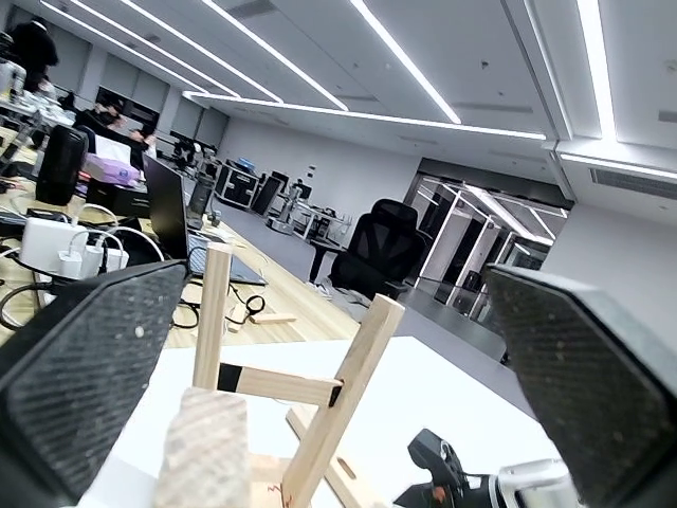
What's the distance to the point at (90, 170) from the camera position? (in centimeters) The depth is 99.6 centimeters.
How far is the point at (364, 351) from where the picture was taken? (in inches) It's about 11.3 inches away.
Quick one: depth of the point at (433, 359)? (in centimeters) That's 95.6 centimeters.
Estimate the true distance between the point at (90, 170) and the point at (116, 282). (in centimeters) Estimated: 121.4 centimeters.
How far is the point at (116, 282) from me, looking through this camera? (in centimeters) Around 6.1 centimeters.
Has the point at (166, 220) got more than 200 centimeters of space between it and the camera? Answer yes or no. no
